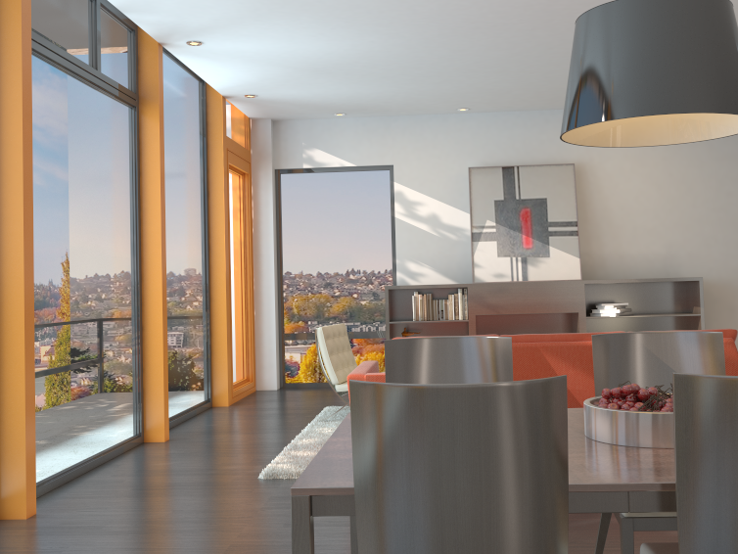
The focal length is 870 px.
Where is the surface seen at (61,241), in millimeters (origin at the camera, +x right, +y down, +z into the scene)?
(-1945, -228, 5547)

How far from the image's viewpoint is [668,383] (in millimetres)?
3236

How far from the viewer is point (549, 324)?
9.27 meters

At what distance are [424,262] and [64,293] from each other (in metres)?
5.18

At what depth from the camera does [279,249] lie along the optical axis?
10.3 metres

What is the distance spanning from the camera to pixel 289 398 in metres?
9.25

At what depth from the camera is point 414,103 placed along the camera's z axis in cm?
941

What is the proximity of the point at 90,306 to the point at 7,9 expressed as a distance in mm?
2093

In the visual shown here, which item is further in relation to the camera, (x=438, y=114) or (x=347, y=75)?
(x=438, y=114)

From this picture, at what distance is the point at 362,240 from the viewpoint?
10210 millimetres

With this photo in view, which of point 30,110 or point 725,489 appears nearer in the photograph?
point 725,489

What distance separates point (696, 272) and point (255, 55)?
5.60 metres

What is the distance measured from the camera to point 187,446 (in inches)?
260

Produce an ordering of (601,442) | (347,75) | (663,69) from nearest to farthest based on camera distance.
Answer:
1. (663,69)
2. (601,442)
3. (347,75)

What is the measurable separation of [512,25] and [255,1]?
201cm

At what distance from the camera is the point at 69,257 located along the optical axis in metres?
5.67

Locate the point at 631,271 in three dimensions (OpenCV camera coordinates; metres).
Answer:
(3.01, -0.06, 9.85)

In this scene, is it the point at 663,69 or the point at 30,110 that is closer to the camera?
the point at 663,69

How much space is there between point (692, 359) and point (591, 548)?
3.53 ft

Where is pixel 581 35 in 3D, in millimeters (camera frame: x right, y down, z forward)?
(617, -700, 2478)

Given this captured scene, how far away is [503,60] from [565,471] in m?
6.28

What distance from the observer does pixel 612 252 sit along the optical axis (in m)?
9.87

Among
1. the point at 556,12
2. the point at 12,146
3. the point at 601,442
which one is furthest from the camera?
the point at 556,12
